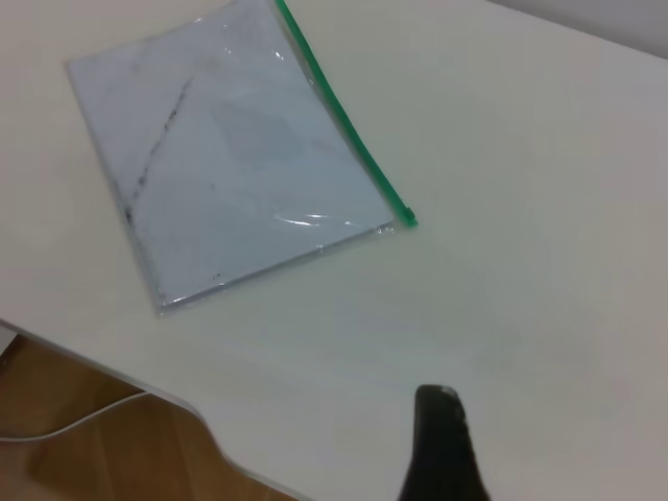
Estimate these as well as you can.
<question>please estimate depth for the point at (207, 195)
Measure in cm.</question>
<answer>57.0 centimetres</answer>
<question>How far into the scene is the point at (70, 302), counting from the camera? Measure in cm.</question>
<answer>50.8 centimetres</answer>
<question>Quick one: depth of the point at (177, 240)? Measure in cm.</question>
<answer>54.3 centimetres</answer>
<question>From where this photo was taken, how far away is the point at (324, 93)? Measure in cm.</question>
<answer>64.6 centimetres</answer>
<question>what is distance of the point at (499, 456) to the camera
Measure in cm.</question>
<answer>46.2 centimetres</answer>
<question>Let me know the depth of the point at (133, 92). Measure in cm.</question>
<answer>63.0 centimetres</answer>
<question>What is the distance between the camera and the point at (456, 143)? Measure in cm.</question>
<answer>62.2 centimetres</answer>
